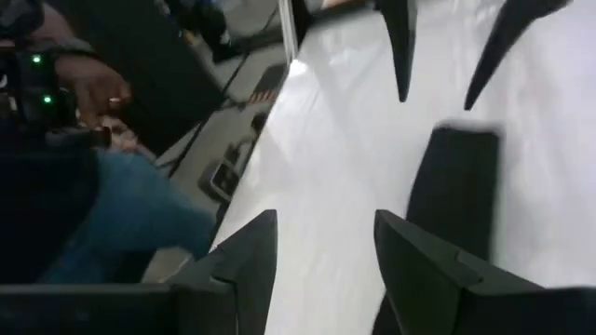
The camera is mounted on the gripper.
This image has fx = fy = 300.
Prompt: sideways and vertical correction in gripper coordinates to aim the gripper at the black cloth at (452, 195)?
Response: right 12.8 cm, down 6.3 cm

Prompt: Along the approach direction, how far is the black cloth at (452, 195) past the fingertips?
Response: 15.1 cm

